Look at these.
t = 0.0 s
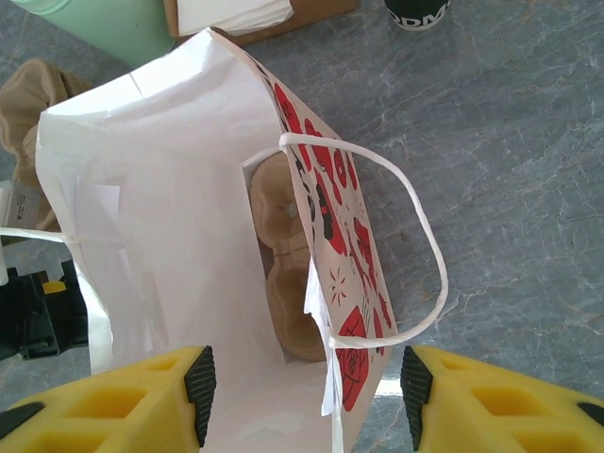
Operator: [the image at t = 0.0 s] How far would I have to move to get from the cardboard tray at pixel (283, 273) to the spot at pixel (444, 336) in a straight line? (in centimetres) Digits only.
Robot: 17.5
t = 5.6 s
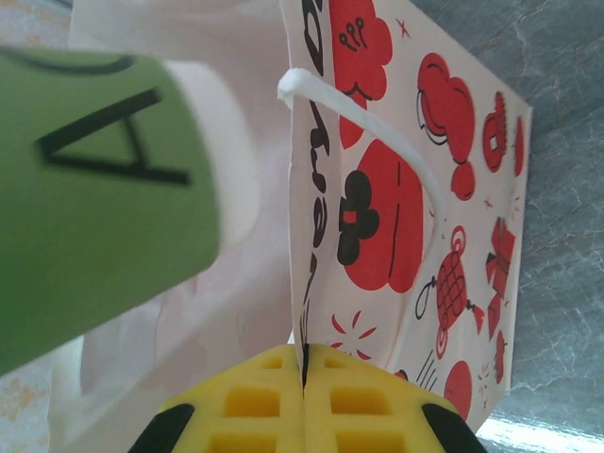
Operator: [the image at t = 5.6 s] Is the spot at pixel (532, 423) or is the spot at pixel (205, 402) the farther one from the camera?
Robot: spot at pixel (532, 423)
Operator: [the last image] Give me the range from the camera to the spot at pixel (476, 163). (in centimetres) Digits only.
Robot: 19.1
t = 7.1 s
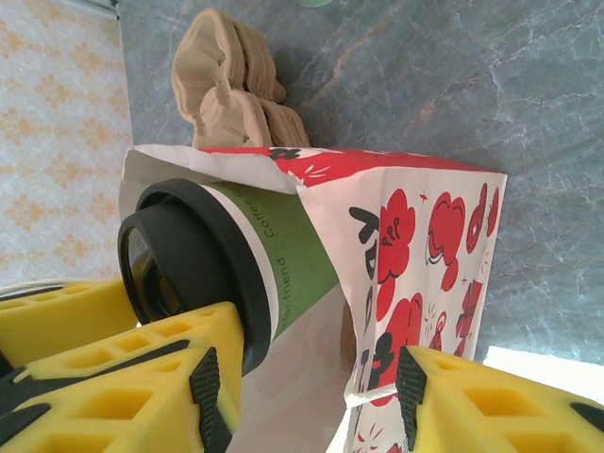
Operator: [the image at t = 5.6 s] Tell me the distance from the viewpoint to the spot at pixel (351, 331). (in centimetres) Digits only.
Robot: 11.8
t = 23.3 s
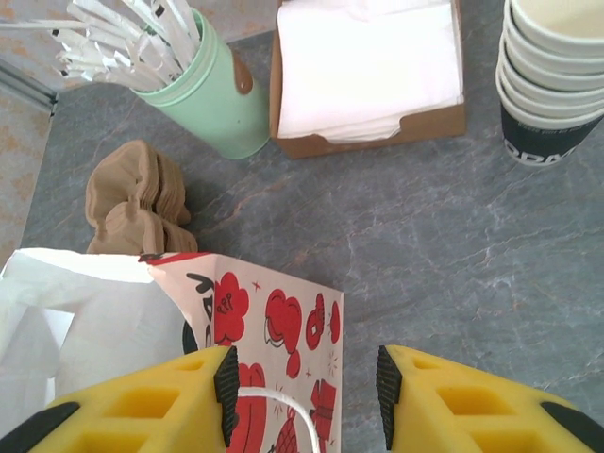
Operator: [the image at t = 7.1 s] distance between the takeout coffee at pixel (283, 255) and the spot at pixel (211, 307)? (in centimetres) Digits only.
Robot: 3.5
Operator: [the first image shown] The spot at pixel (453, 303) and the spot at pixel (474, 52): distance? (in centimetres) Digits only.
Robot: 25.4
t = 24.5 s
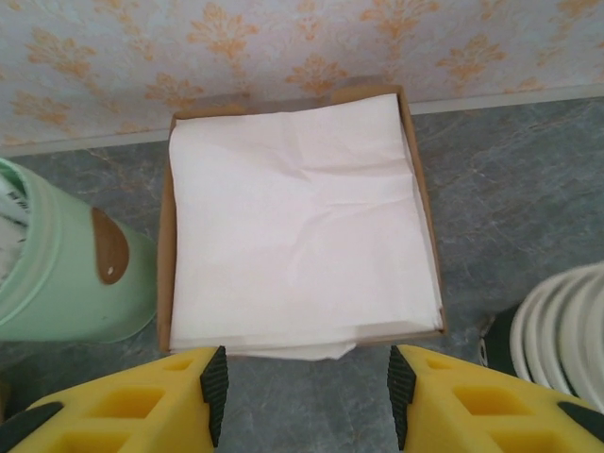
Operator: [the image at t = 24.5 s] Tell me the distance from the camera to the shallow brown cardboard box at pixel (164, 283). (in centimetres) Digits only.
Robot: 28.7
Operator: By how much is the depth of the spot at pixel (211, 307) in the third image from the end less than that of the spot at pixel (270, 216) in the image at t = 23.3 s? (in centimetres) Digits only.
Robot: 33.9
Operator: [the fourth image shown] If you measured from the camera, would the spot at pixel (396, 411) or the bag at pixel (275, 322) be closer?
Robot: spot at pixel (396, 411)
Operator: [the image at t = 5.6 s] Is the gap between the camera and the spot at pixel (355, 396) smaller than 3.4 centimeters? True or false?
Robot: False
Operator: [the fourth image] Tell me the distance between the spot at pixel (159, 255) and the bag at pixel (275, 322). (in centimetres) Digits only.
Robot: 9.8
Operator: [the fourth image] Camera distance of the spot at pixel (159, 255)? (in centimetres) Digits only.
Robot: 19.5
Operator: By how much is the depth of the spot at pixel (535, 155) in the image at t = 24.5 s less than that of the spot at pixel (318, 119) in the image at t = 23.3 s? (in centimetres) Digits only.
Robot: 7.0
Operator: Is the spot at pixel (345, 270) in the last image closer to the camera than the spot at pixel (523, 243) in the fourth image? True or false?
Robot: True
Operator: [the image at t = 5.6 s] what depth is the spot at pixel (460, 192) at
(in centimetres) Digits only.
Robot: 17.8
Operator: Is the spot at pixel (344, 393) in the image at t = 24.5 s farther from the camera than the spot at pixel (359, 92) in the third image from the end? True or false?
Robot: False
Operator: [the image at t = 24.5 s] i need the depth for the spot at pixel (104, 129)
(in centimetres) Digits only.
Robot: 41.5
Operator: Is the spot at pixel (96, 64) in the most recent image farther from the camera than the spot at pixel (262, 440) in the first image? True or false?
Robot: True
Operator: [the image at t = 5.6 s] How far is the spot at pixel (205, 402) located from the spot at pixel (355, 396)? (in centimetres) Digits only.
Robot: 2.8
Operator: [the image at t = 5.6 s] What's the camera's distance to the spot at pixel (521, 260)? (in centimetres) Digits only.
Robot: 27.2
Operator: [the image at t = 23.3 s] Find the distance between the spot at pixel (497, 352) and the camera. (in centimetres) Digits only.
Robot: 32.7
